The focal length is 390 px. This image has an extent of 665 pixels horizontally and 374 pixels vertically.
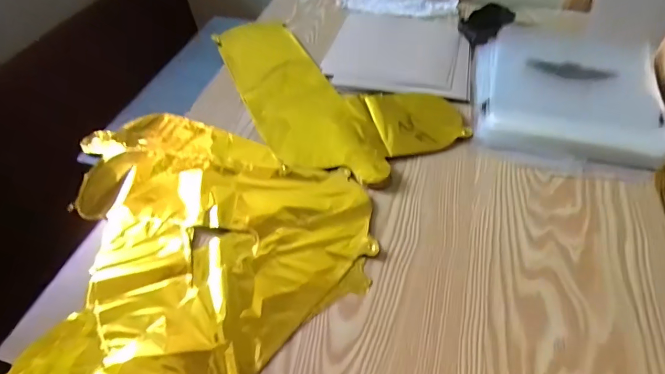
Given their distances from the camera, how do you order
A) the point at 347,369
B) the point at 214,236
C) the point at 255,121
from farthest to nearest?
the point at 255,121 → the point at 214,236 → the point at 347,369

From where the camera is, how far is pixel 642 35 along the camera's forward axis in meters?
0.60

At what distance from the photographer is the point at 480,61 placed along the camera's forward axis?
60.5cm

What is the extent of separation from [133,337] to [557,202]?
1.495ft

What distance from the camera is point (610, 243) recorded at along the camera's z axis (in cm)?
40.5

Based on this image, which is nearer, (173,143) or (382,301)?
(382,301)

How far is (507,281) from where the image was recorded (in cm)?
37.9

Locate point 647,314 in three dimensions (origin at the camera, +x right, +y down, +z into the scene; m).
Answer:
(0.285, 0.116, 0.352)

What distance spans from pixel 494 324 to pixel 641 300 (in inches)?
5.56

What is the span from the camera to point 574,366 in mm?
327

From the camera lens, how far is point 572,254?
39.5 centimetres

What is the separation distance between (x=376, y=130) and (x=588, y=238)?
0.887ft

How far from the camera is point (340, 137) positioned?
51.3 cm

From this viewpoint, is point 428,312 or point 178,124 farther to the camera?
point 178,124

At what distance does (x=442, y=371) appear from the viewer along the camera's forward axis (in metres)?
0.33

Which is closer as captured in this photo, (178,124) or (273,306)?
(273,306)

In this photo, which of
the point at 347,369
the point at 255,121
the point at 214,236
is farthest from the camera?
the point at 255,121

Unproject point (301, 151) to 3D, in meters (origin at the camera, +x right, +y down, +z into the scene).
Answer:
(-0.040, -0.045, 0.501)

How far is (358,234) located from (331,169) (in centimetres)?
9.7

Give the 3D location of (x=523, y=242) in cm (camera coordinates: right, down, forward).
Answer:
(19.9, 5.7, 40.6)

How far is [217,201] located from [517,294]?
33.3cm

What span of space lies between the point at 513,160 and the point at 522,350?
0.767 feet

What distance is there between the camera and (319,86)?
0.59m
